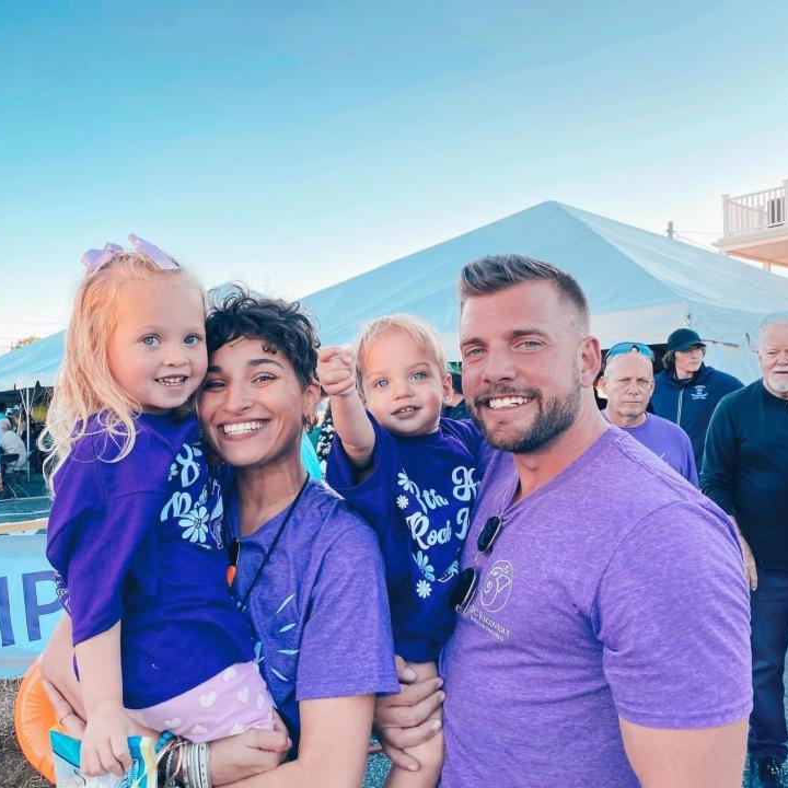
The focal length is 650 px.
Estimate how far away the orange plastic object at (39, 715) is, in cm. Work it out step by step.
Edges: (28, 669), (53, 785)
Real span ≈ 33.8 cm
Apparent span = sqrt((53 - 28)^2 + (785 - 669)^2) = 119 px
Distance = focal length * real span / apparent span = 650 * 33.8 / 119 = 184.6 cm
